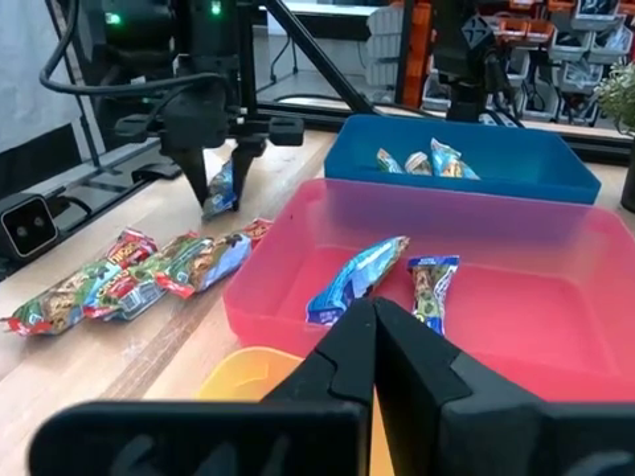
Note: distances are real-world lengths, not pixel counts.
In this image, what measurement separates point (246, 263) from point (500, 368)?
0.157 m

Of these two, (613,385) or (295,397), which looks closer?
(295,397)

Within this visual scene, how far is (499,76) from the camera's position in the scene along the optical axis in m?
0.593

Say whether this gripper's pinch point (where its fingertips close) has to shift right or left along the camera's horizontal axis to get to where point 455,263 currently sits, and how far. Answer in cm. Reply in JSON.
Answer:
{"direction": "right", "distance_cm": 9.9}

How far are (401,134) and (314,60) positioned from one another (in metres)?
0.229

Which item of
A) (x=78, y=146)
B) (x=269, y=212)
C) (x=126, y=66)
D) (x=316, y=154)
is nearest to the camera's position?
(x=126, y=66)

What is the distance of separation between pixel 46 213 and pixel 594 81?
1866 millimetres

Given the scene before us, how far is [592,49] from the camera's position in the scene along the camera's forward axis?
1.567 metres

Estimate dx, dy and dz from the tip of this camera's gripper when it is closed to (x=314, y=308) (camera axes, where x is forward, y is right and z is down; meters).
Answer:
(0.203, -0.016, 0.031)

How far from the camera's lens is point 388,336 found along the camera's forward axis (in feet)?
0.274

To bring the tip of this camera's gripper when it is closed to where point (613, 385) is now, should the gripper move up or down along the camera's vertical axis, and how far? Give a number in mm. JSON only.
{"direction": "down", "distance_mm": 54}

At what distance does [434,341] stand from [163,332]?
280 mm

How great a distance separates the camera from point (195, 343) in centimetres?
31.0

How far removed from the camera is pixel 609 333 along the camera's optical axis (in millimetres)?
305

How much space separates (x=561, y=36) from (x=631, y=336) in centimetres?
174.0

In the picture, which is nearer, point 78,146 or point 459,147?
point 459,147

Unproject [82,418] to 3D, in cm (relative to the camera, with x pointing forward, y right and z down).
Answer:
(3.7, -2.0, 1.5)

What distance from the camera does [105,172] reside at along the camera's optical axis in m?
2.684

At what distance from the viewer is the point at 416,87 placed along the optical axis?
2.029 metres

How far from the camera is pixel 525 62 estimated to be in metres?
1.739

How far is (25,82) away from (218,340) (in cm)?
250.8

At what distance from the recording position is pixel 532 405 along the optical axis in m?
0.036

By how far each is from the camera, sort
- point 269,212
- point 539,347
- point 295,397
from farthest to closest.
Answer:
point 269,212
point 539,347
point 295,397

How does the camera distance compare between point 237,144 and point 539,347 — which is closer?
point 539,347

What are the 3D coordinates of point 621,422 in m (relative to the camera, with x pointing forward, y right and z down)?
(0.035, 0.025, 0.015)

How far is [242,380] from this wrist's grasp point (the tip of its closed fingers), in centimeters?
13.1

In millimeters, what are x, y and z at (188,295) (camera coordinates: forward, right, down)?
(332, -98, 44)
